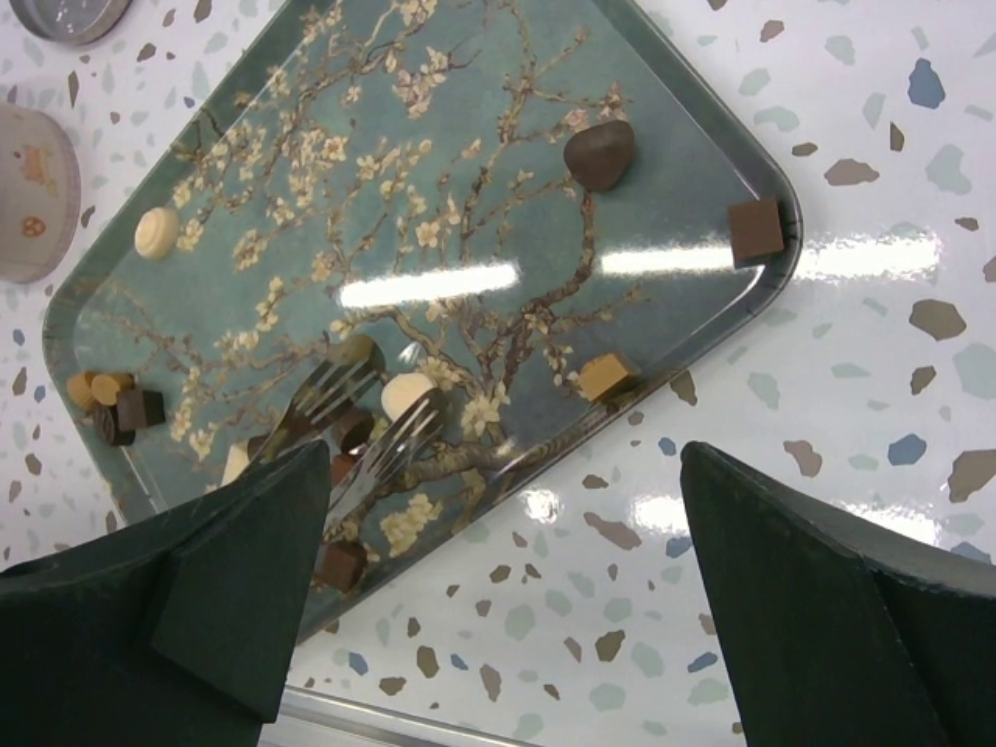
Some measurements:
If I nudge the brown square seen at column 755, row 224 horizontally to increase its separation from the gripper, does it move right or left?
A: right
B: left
A
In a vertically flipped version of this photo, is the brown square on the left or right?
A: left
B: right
B
